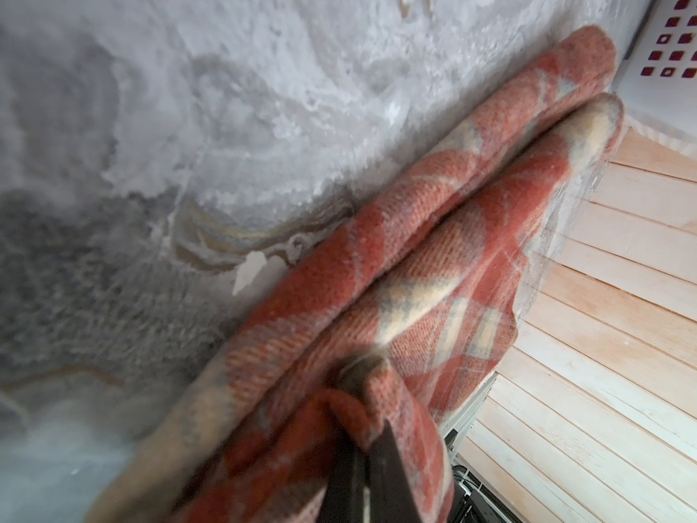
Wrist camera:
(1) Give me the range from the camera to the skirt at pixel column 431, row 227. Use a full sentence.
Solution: The skirt at pixel column 431, row 227 appears at a camera distance of 3.9 in.
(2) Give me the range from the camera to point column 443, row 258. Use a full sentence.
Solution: Point column 443, row 258 appears at a camera distance of 3.7 in.
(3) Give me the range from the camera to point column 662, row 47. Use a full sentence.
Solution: Point column 662, row 47 appears at a camera distance of 8.6 in.
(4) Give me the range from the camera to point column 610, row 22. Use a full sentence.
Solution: Point column 610, row 22 appears at a camera distance of 7.2 in.
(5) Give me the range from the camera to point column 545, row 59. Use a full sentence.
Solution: Point column 545, row 59 appears at a camera distance of 4.6 in.
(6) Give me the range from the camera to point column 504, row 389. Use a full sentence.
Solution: Point column 504, row 389 appears at a camera distance of 26.6 in.
